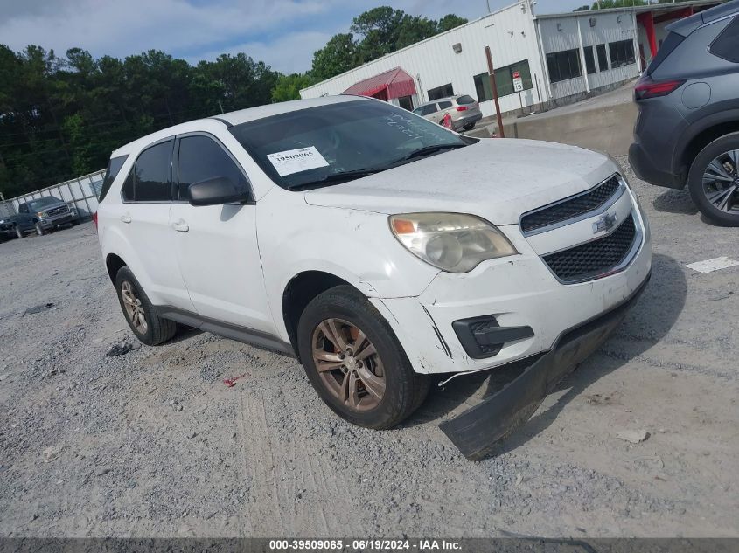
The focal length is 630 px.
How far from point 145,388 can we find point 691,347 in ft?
12.7

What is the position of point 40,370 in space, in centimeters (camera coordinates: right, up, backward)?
(-315, -90, -604)

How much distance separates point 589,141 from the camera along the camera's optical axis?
32.5ft

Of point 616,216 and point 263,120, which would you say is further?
point 263,120

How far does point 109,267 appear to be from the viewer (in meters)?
5.95

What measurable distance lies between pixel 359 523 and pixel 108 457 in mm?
1954

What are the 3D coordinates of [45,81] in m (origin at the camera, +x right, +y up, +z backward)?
(-33.76, 20.29, -65.69)

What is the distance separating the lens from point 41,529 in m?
3.29

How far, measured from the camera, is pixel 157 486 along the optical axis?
11.3ft

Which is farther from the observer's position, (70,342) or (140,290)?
(70,342)

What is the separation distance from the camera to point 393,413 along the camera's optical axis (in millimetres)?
3230

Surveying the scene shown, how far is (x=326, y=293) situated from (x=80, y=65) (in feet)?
272

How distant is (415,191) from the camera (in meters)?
3.14

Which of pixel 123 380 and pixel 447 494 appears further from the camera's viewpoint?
pixel 123 380

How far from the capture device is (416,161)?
3.85 metres

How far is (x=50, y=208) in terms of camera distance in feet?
99.9

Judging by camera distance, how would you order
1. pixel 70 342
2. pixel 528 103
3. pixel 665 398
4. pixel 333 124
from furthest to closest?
pixel 528 103 → pixel 70 342 → pixel 333 124 → pixel 665 398

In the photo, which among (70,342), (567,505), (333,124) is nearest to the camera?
(567,505)

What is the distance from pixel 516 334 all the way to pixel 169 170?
301 cm

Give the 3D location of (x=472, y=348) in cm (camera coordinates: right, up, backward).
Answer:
(47, -33, -287)

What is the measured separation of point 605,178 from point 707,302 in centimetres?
140

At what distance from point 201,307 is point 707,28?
4.72 metres

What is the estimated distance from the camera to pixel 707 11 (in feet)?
17.8
